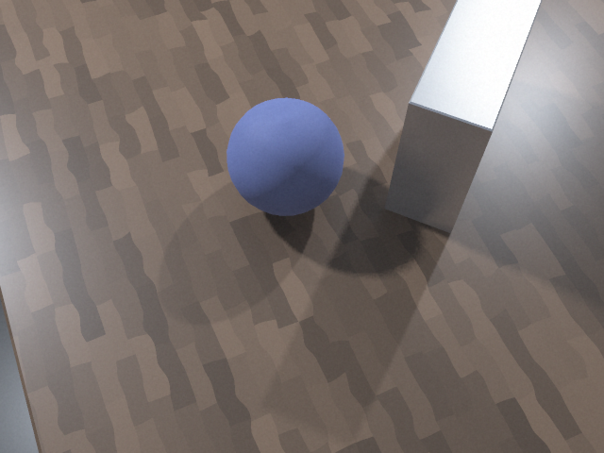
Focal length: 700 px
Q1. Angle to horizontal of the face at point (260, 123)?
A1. 23 degrees

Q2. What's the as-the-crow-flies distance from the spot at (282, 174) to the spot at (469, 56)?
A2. 11 centimeters

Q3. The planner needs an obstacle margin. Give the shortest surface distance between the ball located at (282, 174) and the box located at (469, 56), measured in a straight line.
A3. 3 centimeters

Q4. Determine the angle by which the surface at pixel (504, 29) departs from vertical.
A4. 90 degrees

